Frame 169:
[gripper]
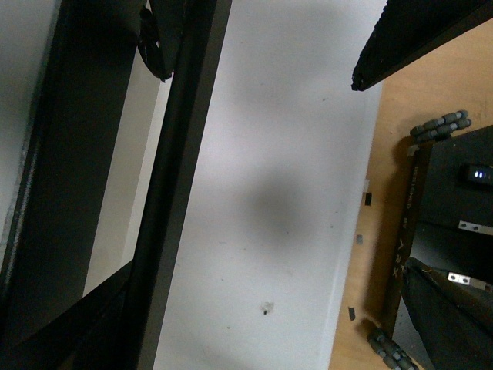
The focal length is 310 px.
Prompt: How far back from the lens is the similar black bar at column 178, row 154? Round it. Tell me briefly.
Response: Roughly 0.07 m.

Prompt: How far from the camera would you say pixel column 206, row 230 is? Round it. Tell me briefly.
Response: About 0.24 m from the camera.

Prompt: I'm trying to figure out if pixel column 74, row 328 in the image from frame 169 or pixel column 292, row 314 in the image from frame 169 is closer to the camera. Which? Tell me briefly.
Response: I'd say pixel column 74, row 328 in the image from frame 169.

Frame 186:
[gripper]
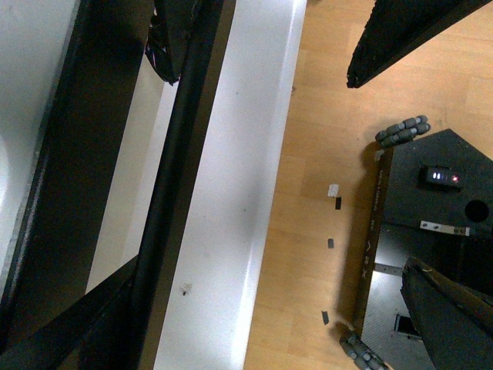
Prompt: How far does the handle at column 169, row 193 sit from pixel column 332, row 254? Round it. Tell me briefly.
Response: approx 0.94 m

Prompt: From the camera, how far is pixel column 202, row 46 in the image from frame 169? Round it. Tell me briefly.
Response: It's about 0.07 m away.

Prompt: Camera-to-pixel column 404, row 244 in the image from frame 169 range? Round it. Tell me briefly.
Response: 0.83 m from the camera.

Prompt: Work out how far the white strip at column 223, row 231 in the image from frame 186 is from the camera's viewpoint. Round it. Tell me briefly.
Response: About 0.25 m from the camera.

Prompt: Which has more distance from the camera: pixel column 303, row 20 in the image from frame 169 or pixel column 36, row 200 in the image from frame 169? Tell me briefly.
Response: That's pixel column 303, row 20 in the image from frame 169.

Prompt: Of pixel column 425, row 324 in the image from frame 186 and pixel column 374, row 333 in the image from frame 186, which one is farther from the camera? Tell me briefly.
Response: Farther: pixel column 374, row 333 in the image from frame 186

